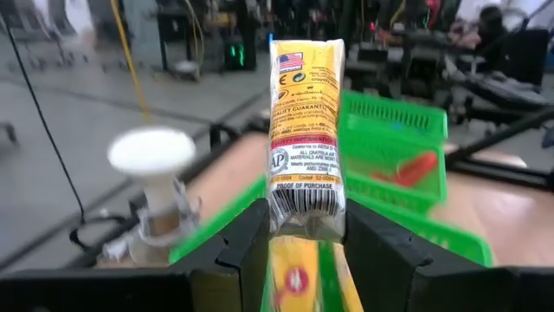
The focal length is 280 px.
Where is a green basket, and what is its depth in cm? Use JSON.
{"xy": [372, 113], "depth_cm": 47.5}
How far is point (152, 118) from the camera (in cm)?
271.2
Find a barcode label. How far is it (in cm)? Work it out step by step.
Location: (299, 202)
Endpoints: (270, 203), (338, 203)
Size in pixels = 338 − 270 = 68 px
Physical size ≈ 2.3 cm
Depth = focal length × physical size / size in pixels = 280 × 2.3 / 68 = 9.5 cm
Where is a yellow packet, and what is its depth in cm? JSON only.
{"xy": [306, 186], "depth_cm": 9.3}
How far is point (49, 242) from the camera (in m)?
1.368
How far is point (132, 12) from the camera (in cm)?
375.0
